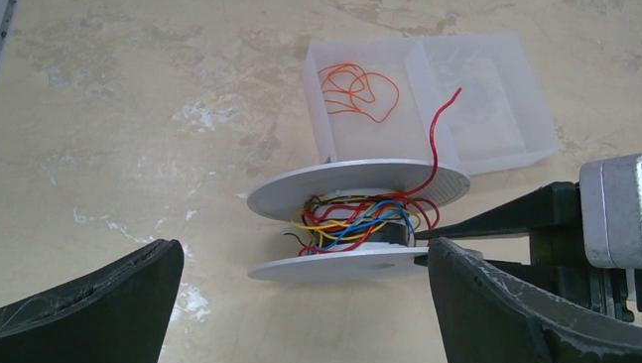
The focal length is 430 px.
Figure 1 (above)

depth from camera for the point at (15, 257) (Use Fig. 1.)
0.408 metres
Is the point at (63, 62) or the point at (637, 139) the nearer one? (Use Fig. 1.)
the point at (63, 62)
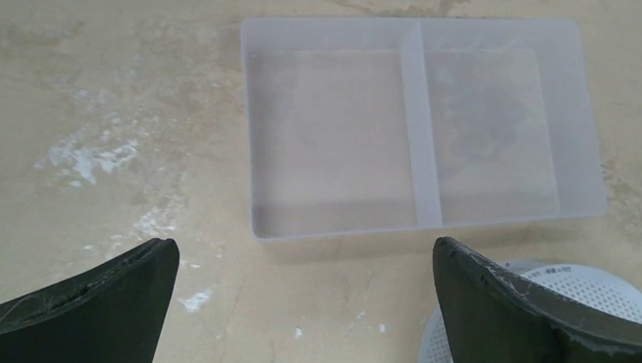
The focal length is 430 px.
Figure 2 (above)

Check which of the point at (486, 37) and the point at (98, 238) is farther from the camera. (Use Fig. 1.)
the point at (486, 37)
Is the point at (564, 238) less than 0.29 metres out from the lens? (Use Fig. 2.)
no
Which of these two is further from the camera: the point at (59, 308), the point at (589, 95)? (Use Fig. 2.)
the point at (589, 95)
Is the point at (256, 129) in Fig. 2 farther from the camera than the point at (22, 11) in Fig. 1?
no
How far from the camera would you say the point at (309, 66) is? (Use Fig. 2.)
0.384 metres
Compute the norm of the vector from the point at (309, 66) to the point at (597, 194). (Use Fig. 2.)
0.296 metres
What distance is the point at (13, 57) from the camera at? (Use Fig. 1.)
0.467 metres
